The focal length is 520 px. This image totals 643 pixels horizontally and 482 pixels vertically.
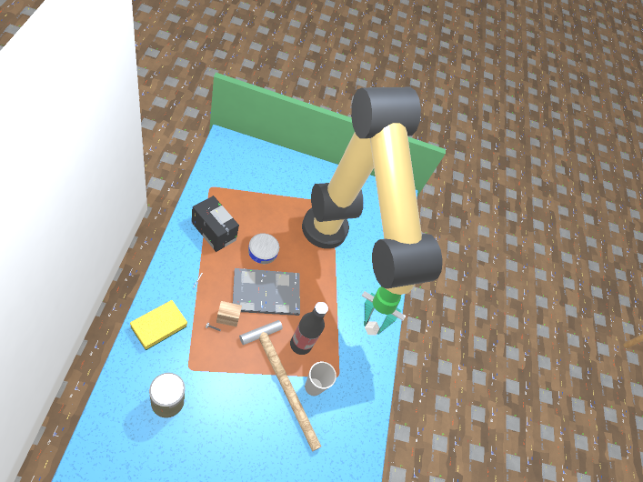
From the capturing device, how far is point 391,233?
1.104 m

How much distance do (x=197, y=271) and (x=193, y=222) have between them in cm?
15.0

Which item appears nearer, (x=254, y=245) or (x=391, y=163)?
(x=391, y=163)

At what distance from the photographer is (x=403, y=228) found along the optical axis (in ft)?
3.592

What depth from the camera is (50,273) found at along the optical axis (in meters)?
1.417

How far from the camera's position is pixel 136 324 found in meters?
1.275

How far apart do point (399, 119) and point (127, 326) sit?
2.678 feet

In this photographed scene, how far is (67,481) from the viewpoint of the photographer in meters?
1.098

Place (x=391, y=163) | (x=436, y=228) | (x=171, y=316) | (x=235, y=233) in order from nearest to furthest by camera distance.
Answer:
1. (x=391, y=163)
2. (x=171, y=316)
3. (x=235, y=233)
4. (x=436, y=228)

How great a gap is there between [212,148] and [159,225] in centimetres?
67.5

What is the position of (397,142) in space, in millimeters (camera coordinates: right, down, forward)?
(161, -207, 1100)

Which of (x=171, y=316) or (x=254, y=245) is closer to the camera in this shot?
(x=171, y=316)

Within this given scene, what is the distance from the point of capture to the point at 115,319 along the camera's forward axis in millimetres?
1945

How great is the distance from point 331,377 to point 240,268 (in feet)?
1.288

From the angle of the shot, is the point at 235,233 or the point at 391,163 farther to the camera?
the point at 235,233

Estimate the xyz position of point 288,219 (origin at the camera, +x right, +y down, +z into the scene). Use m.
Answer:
(-0.098, -0.064, 1.575)

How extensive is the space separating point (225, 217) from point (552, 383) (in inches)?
64.73

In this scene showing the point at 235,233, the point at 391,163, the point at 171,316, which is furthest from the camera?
the point at 235,233

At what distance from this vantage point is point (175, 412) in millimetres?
1191

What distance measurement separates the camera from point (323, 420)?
128.6 centimetres

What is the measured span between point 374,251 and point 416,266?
0.108 meters

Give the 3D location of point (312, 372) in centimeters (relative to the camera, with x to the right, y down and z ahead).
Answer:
(-2.2, 32.5, 128.9)

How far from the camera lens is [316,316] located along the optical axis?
1194mm
